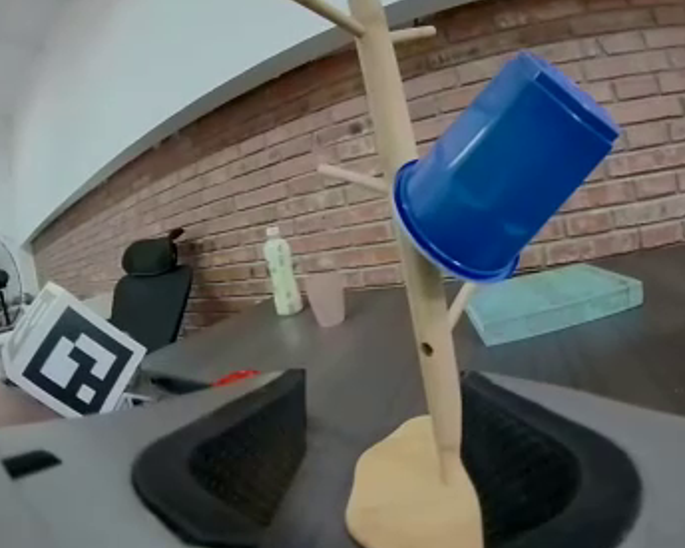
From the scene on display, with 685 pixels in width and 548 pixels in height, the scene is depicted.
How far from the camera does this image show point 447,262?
11.8cm

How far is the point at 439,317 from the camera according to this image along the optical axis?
16.4 cm

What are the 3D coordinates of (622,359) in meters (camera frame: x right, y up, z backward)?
(0.295, -0.105, -0.245)

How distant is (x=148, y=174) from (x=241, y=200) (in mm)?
645

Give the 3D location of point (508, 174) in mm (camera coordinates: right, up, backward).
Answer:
(56, 33, -88)

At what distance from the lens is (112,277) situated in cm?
163.7

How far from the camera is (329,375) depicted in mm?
415

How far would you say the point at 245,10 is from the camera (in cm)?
67.1

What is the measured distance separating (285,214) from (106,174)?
118.3cm

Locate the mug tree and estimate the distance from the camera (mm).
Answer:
[437, 371], 171 mm

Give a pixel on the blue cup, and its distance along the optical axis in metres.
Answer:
(502, 190), 0.092 metres

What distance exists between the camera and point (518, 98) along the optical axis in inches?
2.90

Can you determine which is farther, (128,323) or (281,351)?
(128,323)

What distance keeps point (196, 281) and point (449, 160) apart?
128.6 centimetres

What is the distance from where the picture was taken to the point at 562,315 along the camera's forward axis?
1.157 feet

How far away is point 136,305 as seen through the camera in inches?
41.18

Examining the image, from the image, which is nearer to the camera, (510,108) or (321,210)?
(510,108)

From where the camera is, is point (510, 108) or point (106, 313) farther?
point (106, 313)

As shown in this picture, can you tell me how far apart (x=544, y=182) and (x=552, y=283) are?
0.447 m
